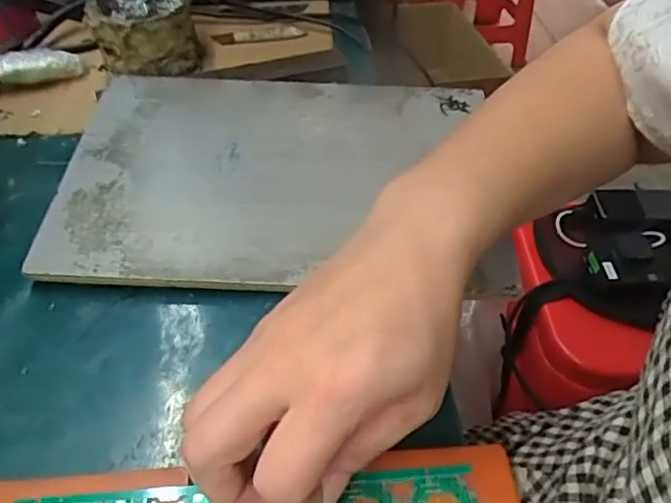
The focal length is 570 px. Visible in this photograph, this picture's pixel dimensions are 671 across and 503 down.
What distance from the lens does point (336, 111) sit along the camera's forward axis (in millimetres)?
439

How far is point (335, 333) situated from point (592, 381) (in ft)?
1.711

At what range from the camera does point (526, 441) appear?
37.3cm

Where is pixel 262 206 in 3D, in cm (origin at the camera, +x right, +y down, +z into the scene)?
(-4.8, -3.0, 37.4)

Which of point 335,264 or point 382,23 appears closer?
point 335,264

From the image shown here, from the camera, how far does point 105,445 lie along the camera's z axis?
279 millimetres

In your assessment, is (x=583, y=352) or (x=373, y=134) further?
(x=583, y=352)

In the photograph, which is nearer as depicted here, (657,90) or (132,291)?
(657,90)

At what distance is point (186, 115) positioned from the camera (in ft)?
1.394

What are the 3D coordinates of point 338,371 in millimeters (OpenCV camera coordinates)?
(1, 43, 202)

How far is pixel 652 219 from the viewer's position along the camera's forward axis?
0.727m

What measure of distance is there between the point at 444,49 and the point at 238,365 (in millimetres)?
1290

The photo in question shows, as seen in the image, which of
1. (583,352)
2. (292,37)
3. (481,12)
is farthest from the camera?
(481,12)

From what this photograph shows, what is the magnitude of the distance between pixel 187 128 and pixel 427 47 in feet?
3.442

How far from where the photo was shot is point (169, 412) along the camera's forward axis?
0.960 ft

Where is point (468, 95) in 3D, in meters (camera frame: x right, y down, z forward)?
(0.106, -0.125, 0.454)

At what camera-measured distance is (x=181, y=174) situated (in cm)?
38.9

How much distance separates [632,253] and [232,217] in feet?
1.744

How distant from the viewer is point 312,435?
0.657 ft

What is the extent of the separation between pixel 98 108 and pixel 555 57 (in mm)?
337

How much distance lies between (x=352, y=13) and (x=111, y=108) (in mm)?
271

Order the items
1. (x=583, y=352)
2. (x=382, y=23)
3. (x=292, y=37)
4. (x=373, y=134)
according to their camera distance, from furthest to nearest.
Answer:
(x=382, y=23)
(x=583, y=352)
(x=292, y=37)
(x=373, y=134)

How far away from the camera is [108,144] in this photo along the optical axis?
0.413 meters
